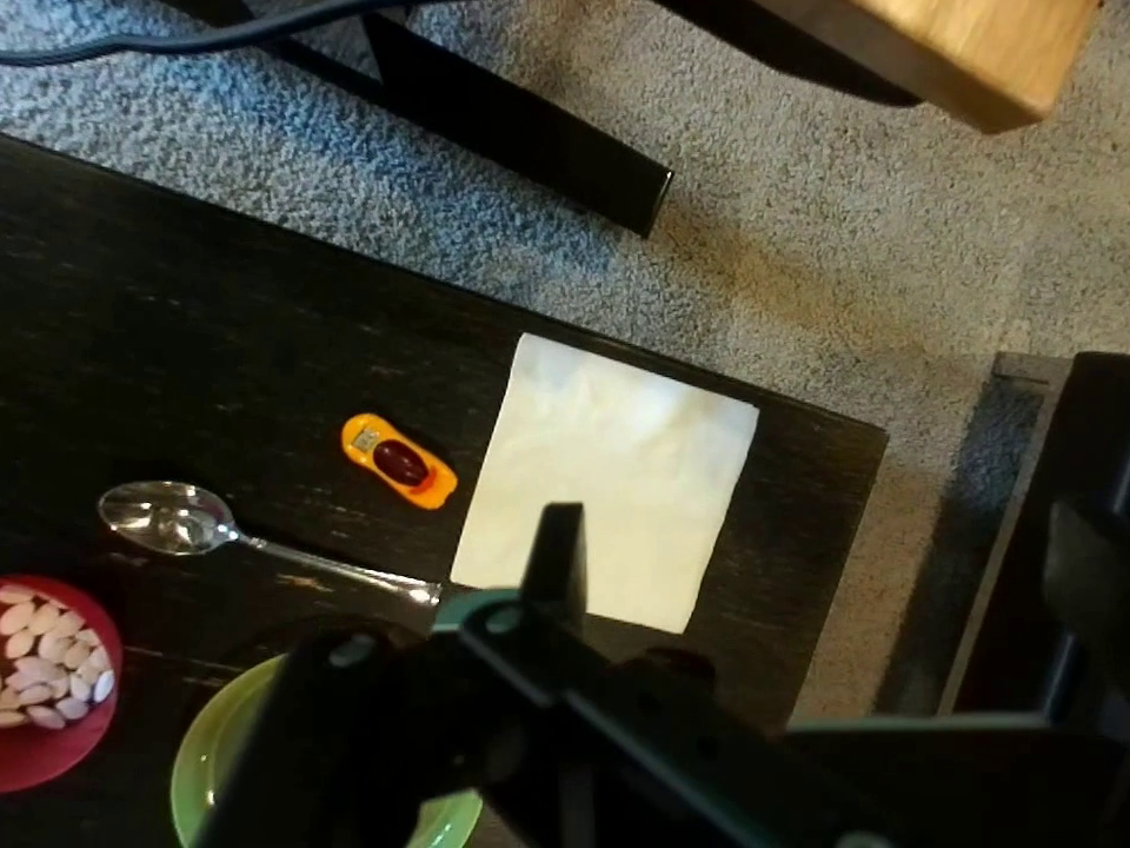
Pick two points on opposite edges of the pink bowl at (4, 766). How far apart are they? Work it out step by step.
Real span ≈ 12.5 cm
Edges: (11, 576), (11, 792)
Span in the image = 792 - 576 = 216 px
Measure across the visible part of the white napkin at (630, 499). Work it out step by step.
Real span ≈ 16.4 cm
Edges: (485, 456), (722, 526)
Span in the image = √((722 - 485)² + (526 - 456)²) = 247 px
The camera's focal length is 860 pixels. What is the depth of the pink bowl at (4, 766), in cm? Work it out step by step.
Depth = focal length · real span / span in the image = 860 · 12.5 / 216 = 49.8 cm
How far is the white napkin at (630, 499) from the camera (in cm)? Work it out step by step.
Depth = focal length · real span / span in the image = 860 · 16.4 / 247 = 57.1 cm
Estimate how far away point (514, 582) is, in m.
0.562
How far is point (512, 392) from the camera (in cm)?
54.3
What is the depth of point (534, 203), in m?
0.956
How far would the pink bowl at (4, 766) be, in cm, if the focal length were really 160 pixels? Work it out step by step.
Depth = focal length · real span / span in the image = 160 · 12.5 / 216 = 9.3 cm
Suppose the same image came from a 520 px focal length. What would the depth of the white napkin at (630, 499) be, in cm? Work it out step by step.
Depth = focal length · real span / span in the image = 520 · 16.4 / 247 = 34.5 cm
